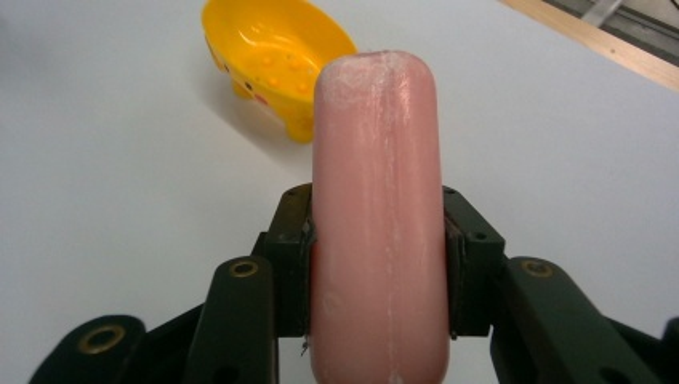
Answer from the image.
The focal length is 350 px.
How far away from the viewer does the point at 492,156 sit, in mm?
Approximately 245 millimeters
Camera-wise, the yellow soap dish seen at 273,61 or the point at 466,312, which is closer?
The point at 466,312
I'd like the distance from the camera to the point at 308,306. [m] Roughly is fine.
Approximately 0.08 meters
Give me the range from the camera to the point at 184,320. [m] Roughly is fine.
Approximately 0.07 meters
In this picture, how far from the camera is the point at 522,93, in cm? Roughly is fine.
Approximately 27 centimeters
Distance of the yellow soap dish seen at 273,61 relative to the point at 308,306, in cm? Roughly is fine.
Approximately 21 centimeters
